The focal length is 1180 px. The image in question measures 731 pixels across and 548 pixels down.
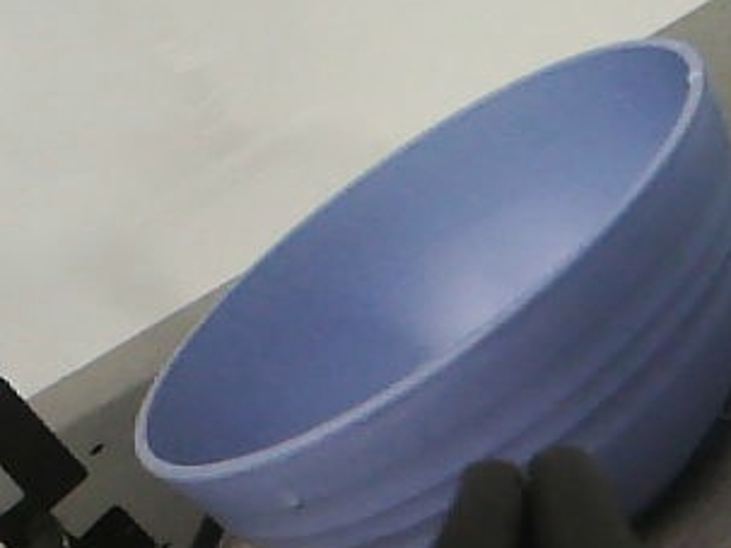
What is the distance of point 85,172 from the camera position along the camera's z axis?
63.0 centimetres

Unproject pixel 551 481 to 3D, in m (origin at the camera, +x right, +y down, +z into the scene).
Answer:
(0.016, 0.018, 0.104)

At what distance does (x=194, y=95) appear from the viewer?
0.600m

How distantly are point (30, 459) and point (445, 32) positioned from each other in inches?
10.41

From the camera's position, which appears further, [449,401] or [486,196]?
[486,196]

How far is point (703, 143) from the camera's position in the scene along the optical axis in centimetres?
21.6

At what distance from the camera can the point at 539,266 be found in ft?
1.052

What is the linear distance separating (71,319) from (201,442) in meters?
0.410

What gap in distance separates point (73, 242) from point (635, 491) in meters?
0.472

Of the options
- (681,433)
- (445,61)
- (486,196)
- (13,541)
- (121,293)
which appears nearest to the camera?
(681,433)

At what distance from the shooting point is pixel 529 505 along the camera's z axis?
0.328 ft

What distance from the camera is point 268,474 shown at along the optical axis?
210 millimetres

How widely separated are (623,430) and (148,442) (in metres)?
0.101

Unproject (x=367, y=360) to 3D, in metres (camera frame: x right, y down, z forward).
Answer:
(0.001, 0.024, 0.331)

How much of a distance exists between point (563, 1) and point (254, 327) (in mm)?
290

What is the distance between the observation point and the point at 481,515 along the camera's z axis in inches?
3.87

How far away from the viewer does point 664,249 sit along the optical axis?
0.210 m

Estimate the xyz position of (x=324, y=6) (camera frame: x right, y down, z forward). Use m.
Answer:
(-0.019, -0.128, 0.567)

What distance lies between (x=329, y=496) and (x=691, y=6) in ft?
1.303

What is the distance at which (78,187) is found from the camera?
0.634 metres

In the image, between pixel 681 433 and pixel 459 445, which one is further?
pixel 681 433

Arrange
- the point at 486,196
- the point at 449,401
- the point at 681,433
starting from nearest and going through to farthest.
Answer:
the point at 449,401 < the point at 681,433 < the point at 486,196

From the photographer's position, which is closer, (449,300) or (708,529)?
(708,529)
